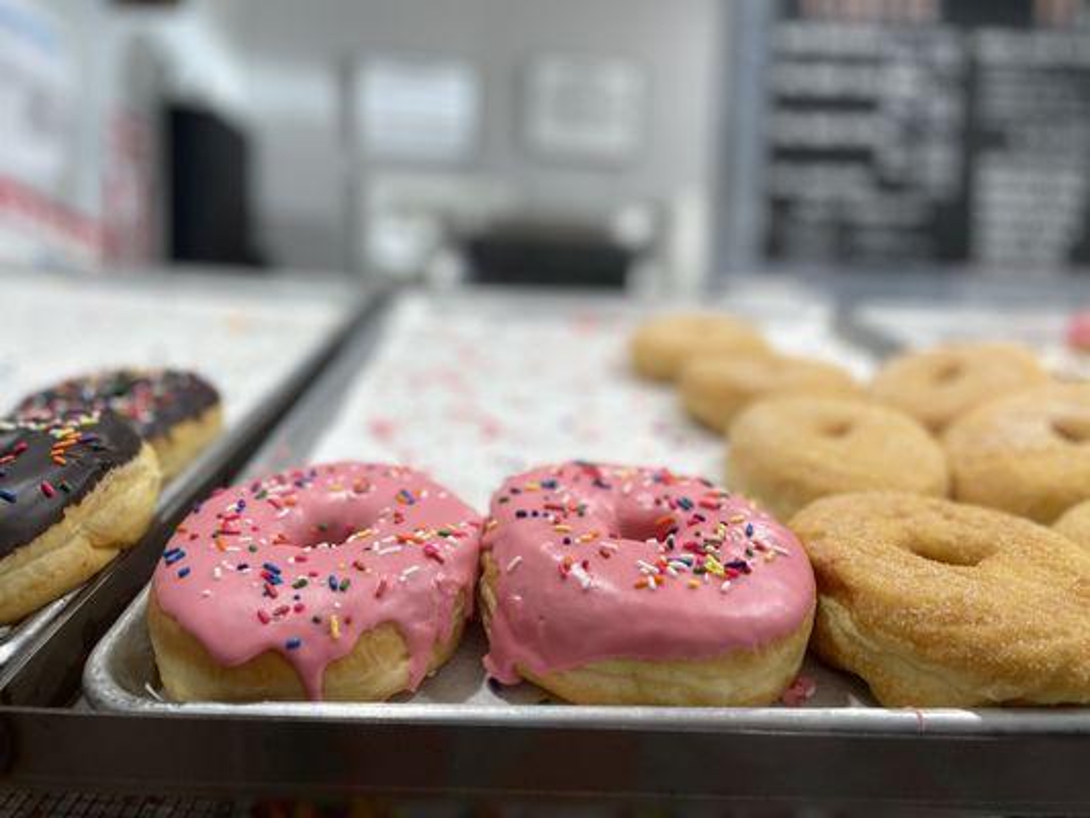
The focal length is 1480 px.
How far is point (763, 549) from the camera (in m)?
0.476
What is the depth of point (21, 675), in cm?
42.0
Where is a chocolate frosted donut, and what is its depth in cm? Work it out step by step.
Location: (144, 405)
Opposite edges: (23, 399), (219, 424)
Apparent size = sqrt((219 - 23)**2 + (424 - 399)**2) = 198 px
Physical size ~ 8.3 cm
Distance = focal length * physical size / apparent size = 1480 * 8.3 / 198 = 62.0 cm
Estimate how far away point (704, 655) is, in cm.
43.7
